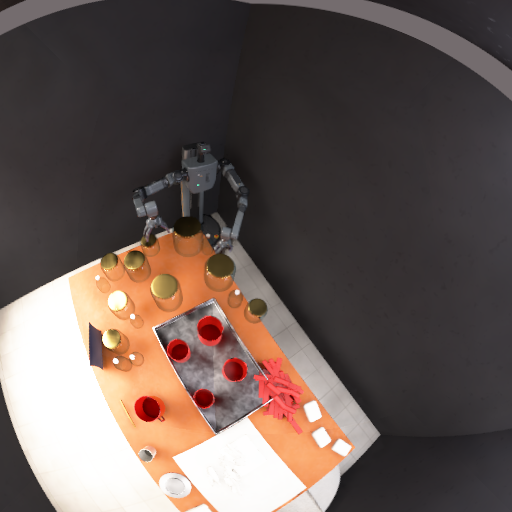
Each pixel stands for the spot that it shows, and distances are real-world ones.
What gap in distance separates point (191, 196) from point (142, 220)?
2.464ft

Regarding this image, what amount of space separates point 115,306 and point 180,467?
1.20 meters

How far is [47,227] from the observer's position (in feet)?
5.30

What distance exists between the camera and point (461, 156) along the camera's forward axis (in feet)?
2.20

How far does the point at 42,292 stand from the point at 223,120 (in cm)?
304.8

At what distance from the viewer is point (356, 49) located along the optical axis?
798 mm

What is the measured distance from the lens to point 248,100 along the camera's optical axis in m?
1.71

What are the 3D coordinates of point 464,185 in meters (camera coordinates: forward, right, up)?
(0.713, 0.982, 0.332)

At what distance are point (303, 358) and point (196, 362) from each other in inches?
53.69

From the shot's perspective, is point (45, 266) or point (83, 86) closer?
point (83, 86)

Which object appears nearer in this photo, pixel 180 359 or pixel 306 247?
pixel 180 359

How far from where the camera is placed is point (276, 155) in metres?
1.75

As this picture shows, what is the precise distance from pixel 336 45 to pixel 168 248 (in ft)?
6.53

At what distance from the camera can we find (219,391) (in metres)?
1.33

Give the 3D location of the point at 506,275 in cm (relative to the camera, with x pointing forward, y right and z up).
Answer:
(62.1, 123.4, -9.6)

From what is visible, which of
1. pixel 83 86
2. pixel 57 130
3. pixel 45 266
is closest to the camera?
pixel 83 86

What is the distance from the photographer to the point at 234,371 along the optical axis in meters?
1.43

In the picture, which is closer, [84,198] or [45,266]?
[84,198]

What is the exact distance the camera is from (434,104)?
659 millimetres

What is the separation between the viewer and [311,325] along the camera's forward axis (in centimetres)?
231.6

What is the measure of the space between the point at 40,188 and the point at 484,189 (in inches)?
120.01

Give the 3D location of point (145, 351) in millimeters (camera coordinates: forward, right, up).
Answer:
(1387, -785, -679)

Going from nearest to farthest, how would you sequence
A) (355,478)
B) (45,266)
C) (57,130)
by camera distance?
(57,130) < (355,478) < (45,266)
